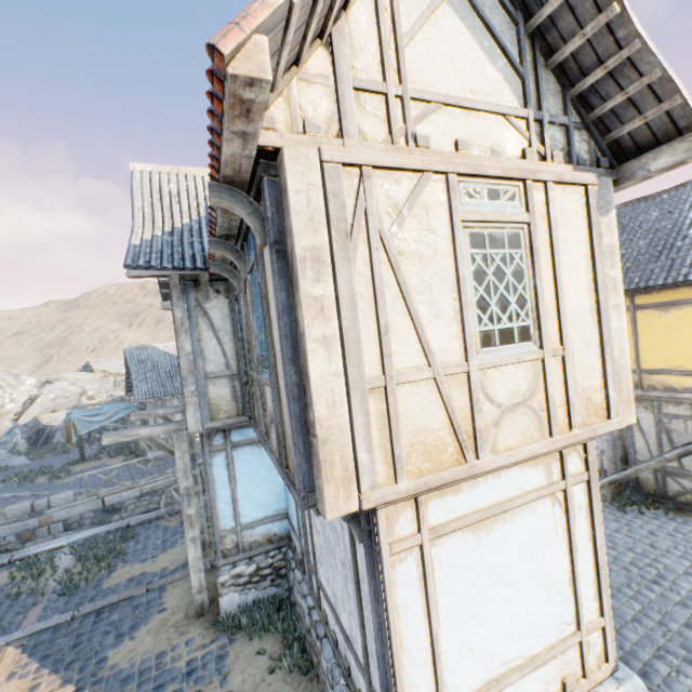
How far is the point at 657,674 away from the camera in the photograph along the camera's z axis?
16.7 feet

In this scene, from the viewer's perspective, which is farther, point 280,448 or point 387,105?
point 280,448

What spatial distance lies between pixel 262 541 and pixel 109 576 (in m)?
4.84

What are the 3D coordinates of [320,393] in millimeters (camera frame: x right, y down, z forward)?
(-205, 380, 2793)

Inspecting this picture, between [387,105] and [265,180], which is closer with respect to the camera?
[265,180]

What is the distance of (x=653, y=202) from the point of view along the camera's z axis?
35.6 feet

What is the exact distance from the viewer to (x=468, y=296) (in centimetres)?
332

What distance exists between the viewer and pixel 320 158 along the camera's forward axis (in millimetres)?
2805

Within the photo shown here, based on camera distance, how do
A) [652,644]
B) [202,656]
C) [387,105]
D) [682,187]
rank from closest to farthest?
1. [387,105]
2. [652,644]
3. [202,656]
4. [682,187]

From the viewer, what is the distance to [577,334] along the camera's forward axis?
392 centimetres

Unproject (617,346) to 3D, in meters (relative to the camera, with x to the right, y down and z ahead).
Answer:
(3.28, 0.01, 4.18)

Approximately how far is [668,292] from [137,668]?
1417 cm

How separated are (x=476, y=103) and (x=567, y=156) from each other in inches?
55.1

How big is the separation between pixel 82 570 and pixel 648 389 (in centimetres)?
1615

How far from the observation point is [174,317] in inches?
258

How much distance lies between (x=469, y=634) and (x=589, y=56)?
6205 millimetres

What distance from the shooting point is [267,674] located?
5805 millimetres

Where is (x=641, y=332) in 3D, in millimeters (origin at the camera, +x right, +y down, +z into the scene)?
(8053, -368, 9422)

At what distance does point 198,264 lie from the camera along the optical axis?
6.24 metres

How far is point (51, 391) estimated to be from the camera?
29281 mm

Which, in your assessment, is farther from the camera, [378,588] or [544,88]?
[544,88]

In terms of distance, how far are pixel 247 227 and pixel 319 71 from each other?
175cm

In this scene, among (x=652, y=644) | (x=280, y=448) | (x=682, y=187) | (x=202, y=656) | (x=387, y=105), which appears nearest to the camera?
(x=387, y=105)
